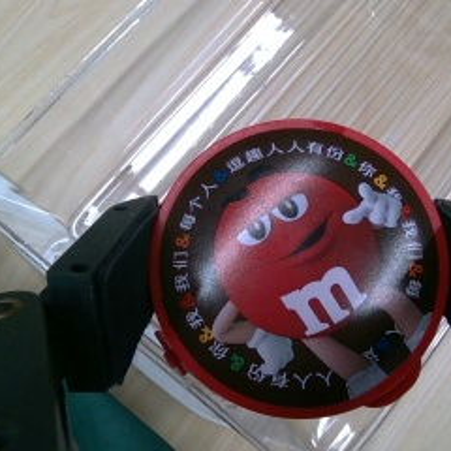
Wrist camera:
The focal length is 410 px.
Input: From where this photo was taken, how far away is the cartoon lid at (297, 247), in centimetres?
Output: 7.8 cm
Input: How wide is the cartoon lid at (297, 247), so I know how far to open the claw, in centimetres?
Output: 5.7 cm
